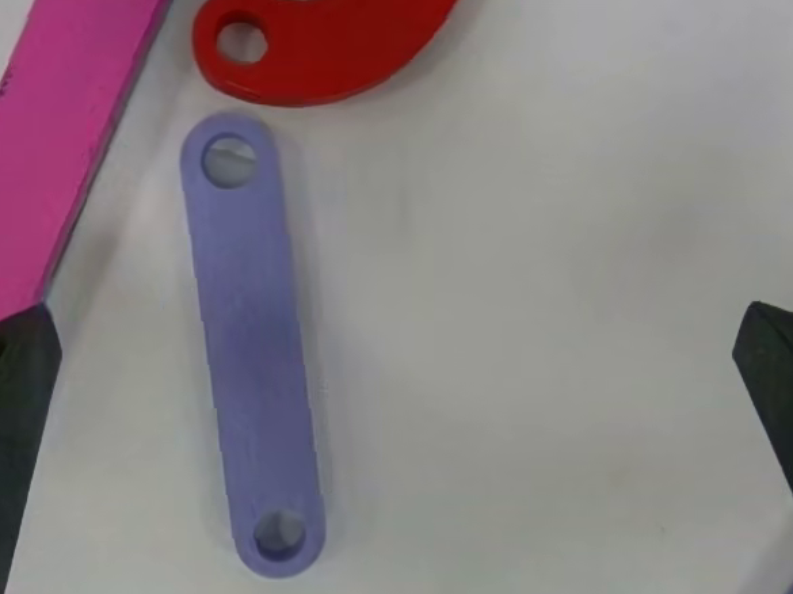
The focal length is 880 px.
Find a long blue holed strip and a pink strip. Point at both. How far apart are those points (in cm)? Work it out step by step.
Long blue holed strip: pixel (235, 208), depth ≈ 16.3 cm
Pink strip: pixel (60, 143), depth ≈ 15.5 cm
Offset across the image ≈ 3.2 cm
Depth offset = 16.3 − 15.5 = 0.8 cm
Total distance = √(offset across the image² + depth offset²) = √(3.2² + 0.8²) = 3.3 cm
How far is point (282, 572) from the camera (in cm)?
16.8
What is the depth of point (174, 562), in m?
0.17
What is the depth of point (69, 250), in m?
0.17
